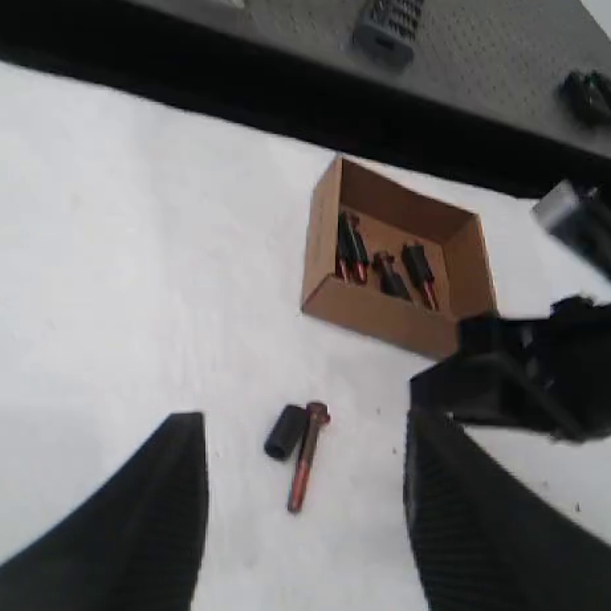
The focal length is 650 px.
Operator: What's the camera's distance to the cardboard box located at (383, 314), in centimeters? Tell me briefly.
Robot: The cardboard box located at (383, 314) is at a depth of 48.8cm.
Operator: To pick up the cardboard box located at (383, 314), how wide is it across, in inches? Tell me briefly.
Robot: In reality, the cardboard box located at (383, 314) is 6.3in wide.
